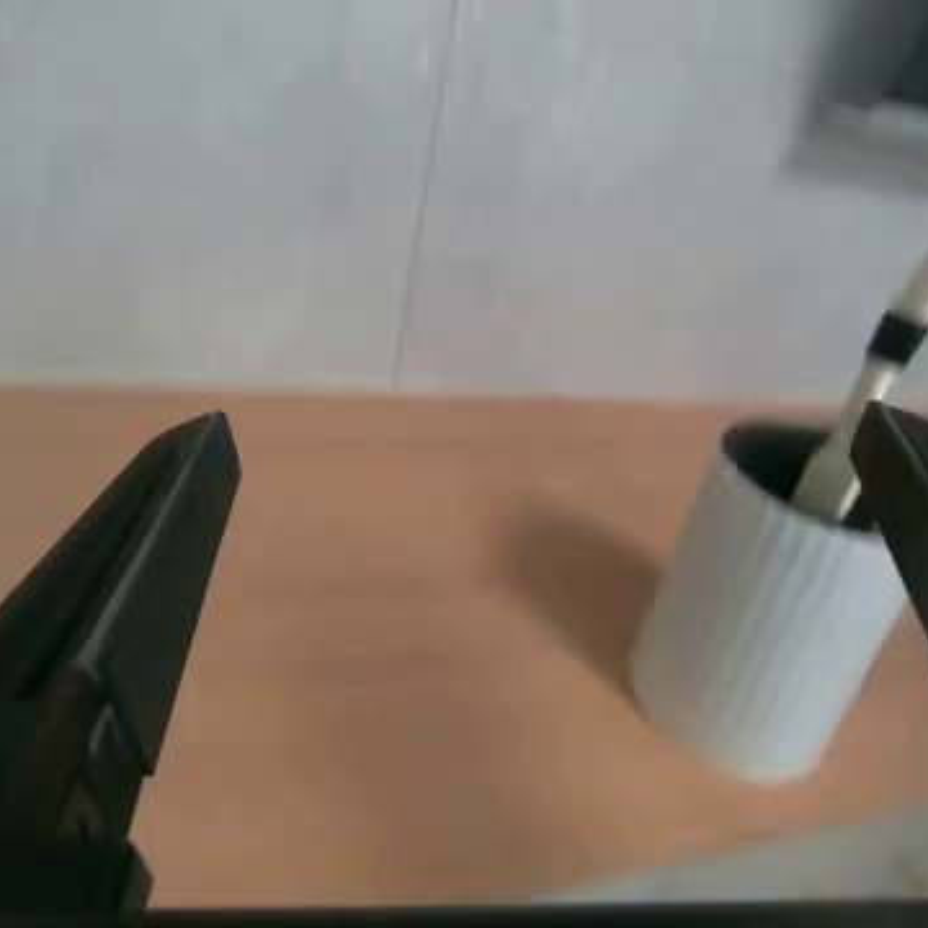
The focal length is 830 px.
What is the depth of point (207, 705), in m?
0.486
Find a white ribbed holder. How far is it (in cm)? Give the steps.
Pixel: (779, 596)
Edges: (674, 558), (878, 651)
Size in the image = √((878 − 674)² + (651 − 558)²) = 224 px
True size ≈ 12.4 cm
Depth = focal length × true size / size in the image = 830 × 12.4 / 224 = 45.9 cm
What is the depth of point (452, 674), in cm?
54.4
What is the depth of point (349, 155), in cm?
74.1
